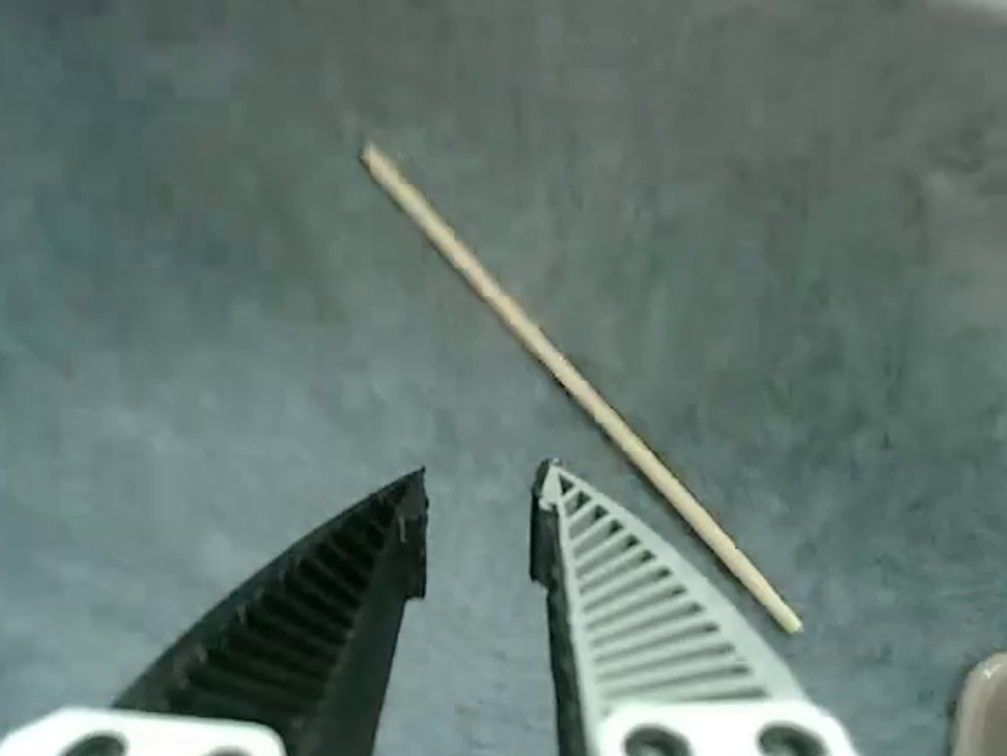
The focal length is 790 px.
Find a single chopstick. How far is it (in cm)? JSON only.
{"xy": [569, 383], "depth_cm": 23.7}
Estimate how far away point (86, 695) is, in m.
0.213
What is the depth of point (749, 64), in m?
0.281
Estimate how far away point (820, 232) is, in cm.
26.1
